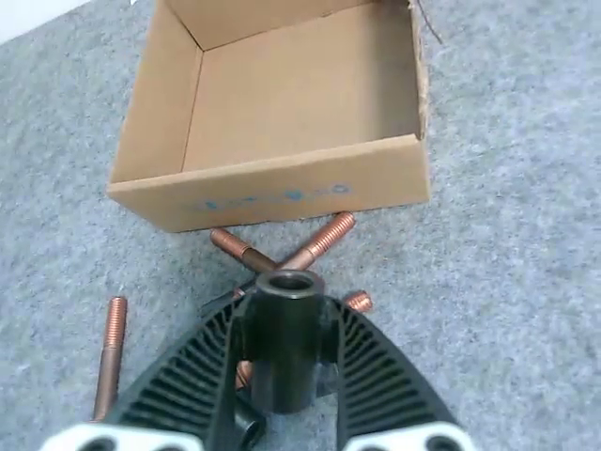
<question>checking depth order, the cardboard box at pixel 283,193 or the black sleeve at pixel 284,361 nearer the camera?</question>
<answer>black sleeve</answer>
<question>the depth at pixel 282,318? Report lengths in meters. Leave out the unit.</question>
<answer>0.112</answer>
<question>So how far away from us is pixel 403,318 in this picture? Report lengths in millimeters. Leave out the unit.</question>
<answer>188</answer>
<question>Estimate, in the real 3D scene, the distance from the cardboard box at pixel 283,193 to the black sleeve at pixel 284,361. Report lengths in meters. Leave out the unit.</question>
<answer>0.098</answer>
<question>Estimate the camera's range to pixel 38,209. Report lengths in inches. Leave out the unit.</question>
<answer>12.0</answer>
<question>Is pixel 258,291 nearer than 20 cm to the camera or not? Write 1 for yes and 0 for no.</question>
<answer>1</answer>
